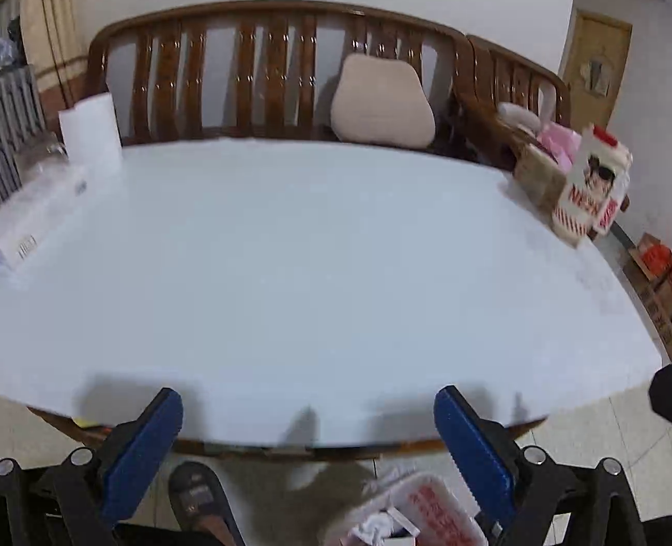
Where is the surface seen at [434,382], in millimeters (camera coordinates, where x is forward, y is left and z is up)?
(224, -77, -82)

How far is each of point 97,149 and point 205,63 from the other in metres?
1.026

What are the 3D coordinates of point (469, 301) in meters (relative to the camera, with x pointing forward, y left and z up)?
(0.291, -0.131, -0.025)

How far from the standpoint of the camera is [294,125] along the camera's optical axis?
1231 mm

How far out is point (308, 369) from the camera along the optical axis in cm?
21.9

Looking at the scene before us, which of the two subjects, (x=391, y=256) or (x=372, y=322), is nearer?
(x=372, y=322)

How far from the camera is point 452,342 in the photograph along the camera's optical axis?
9.98 inches

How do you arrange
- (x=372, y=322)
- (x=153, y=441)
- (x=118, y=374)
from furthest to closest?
1. (x=372, y=322)
2. (x=118, y=374)
3. (x=153, y=441)

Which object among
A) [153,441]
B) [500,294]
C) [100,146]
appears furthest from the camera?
[100,146]

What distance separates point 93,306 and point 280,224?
209 mm

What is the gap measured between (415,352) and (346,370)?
6.0 centimetres

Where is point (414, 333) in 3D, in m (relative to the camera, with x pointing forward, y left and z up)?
(0.255, -0.065, -0.049)

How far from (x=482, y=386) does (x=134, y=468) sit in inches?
9.53

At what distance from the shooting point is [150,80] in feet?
3.376

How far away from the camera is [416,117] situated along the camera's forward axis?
3.641ft

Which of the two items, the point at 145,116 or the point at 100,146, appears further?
the point at 145,116

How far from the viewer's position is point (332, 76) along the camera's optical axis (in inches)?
46.85

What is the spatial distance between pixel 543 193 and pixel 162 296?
0.579 metres

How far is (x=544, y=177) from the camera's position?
45.0 cm

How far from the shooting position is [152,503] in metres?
0.463

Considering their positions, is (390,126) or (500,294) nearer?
(500,294)

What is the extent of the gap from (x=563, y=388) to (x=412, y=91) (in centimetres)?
120.9

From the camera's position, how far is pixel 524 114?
46.22 inches
